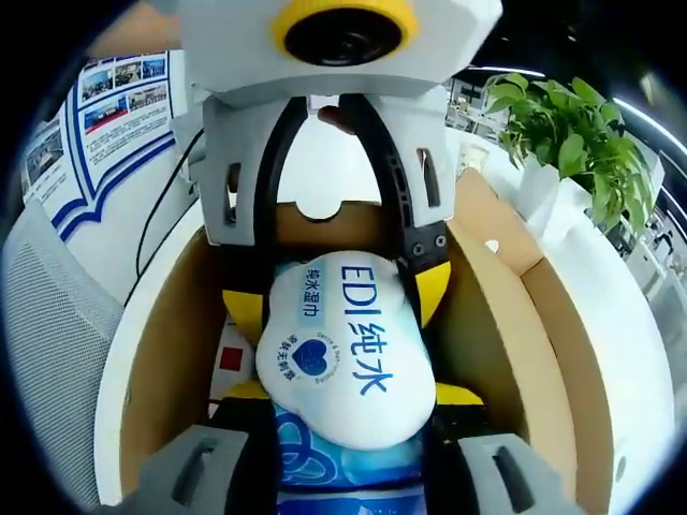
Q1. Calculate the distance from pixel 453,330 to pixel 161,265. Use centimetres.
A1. around 31.5 centimetres

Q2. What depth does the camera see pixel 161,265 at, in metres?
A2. around 0.209 metres

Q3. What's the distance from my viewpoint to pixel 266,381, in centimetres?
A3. around 8.0 centimetres

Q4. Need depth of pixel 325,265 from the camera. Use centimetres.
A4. around 12.7 centimetres

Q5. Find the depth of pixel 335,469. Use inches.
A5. around 2.4 inches

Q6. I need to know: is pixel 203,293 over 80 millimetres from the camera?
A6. yes

